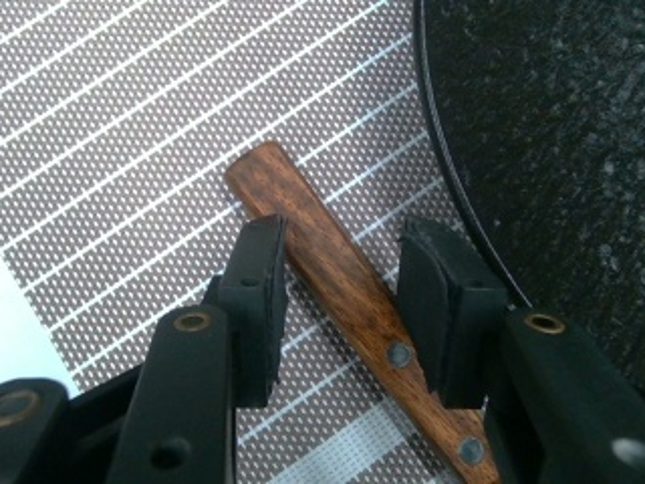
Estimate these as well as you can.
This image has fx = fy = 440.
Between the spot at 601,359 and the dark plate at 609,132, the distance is 0.072 m.
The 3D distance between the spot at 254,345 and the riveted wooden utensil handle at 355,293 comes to 0.031 m.
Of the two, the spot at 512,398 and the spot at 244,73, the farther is the spot at 244,73.
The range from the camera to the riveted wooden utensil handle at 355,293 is 0.097 m.
